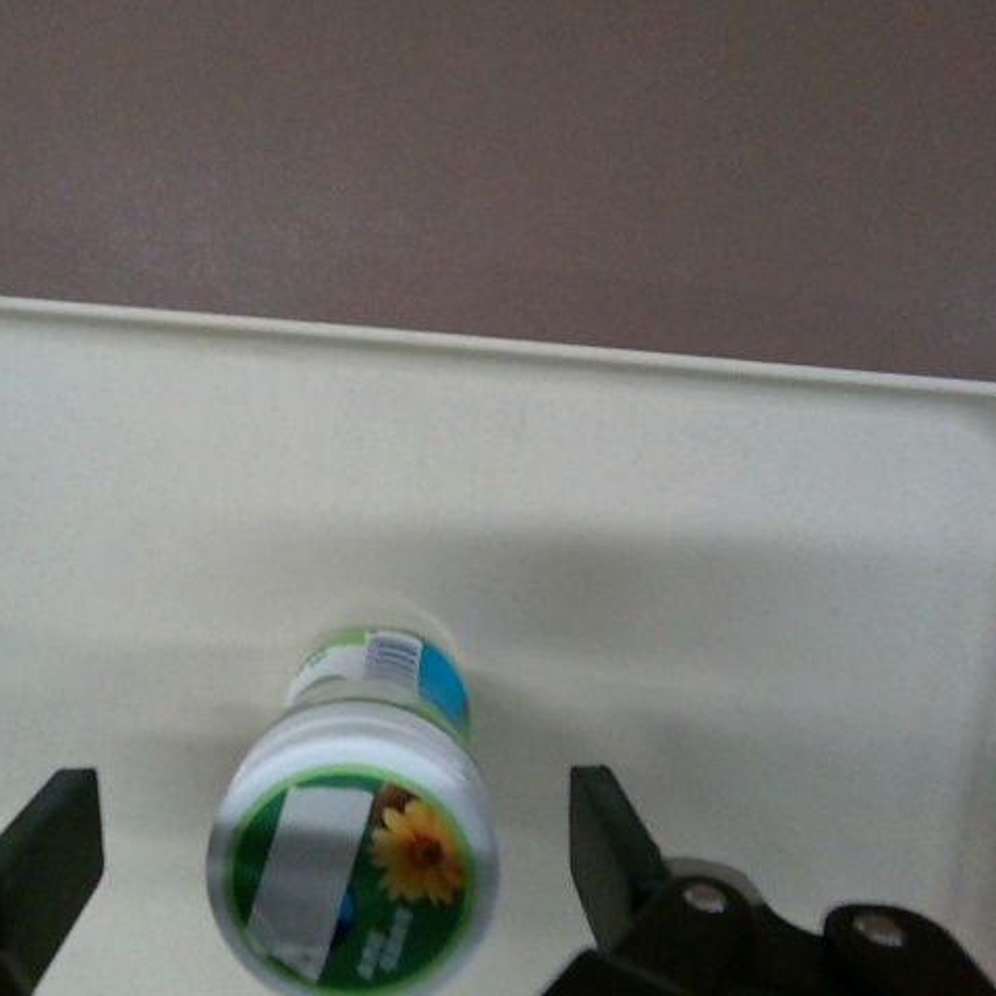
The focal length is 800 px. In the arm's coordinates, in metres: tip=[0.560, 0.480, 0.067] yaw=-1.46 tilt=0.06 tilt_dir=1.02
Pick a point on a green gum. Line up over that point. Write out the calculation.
Green gum: pixel (353, 843)
Spot straight below the gripper: (339, 773)
Gap right in the image ≈ 0.005 m
Gap up in the image ≈ -0.003 m
Image right, in the arm's axes = (cos(yaw), sin(yaw)) = (cos(-1.46), sin(-1.46)) = (0.111, -0.994)
Image up, in the arm's axes = (-sin(yaw), cos(yaw)) = (0.994, 0.111)
Move = gap right · image right + gap up · image up = 0.005 · (0.111, -0.994) + (-0.003) · (0.994, 0.111) = (-0.002, -0.005) m
Goal = tip + move = (0.560, 0.480) + (-0.002, -0.005) = (0.558, 0.475) m
Length of the move = √((-0.002)² + (-0.005)²) = 0.005 m
Lined up already (within 0.02 m)? 0.005 < 0.02, so yes
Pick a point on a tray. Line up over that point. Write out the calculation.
Tray: pixel (28, 542)
Spot straight below the gripper: (339, 773)
Gap right in the image ≈ -0.099 m
Gap up in the image ≈ 0.035 m
Image right, in the arm's axes = (cos(yaw), sin(yaw)) = (cos(-1.46), sin(-1.46)) = (0.111, -0.994)
Image up, in the arm's axes = (-sin(yaw), cos(yaw)) = (0.994, 0.111)
Move = gap right · image right + gap up · image up = -0.099 · (0.111, -0.994) + 0.035 · (0.994, 0.111) = (0.024, 0.102) m
Goal = tip + move = (0.560, 0.480) + (0.024, 0.102) = (0.584, 0.582) m
Length of the move = √(0.024² + 0.102²) = 0.105 m
Lined up already (within 0.02 m)? 0.105 ≥ 0.02, so no
